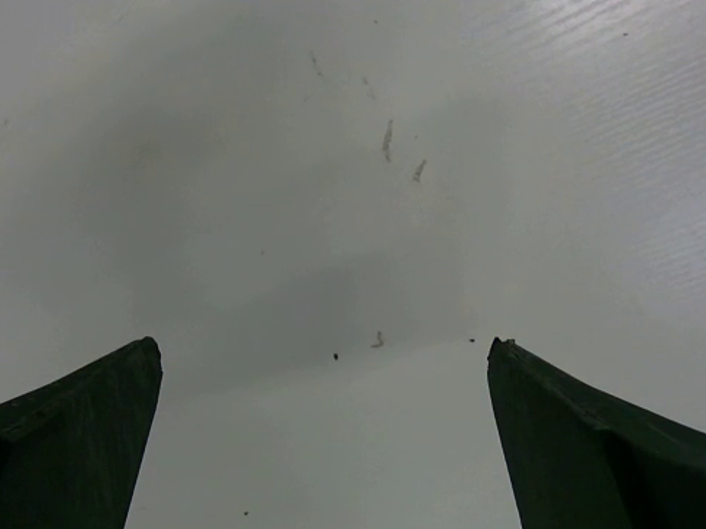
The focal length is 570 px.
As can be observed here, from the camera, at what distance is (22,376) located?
0.993 ft

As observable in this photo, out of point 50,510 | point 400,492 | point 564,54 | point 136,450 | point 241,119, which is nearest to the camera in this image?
point 50,510

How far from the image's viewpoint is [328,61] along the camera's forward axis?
216 mm

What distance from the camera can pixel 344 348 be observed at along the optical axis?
10.43 inches

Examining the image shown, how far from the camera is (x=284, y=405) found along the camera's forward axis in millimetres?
283

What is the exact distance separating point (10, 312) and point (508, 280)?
24.6cm

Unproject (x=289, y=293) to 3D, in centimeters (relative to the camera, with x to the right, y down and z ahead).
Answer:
(-2.9, 1.3, 25.8)

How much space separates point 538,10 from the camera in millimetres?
199

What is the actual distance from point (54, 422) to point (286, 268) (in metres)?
0.16

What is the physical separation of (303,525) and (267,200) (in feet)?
0.62

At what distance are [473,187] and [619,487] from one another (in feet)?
0.53

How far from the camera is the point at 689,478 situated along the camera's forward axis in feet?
0.20

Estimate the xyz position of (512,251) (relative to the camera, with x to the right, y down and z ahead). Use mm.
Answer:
(66, -5, 234)

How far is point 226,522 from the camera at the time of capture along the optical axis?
1.062 feet

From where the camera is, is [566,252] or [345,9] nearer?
[345,9]

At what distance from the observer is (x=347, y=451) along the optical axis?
28.9 centimetres

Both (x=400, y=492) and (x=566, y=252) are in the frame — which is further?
(x=400, y=492)

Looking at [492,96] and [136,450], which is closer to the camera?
[136,450]

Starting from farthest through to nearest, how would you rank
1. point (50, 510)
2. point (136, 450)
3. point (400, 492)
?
1. point (400, 492)
2. point (136, 450)
3. point (50, 510)

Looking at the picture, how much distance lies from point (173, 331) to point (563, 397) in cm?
21.6

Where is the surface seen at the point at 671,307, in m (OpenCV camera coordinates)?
(0.132, 0.018, 0.233)

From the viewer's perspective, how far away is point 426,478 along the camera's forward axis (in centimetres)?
28.8

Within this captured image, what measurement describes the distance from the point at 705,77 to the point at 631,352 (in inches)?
4.44
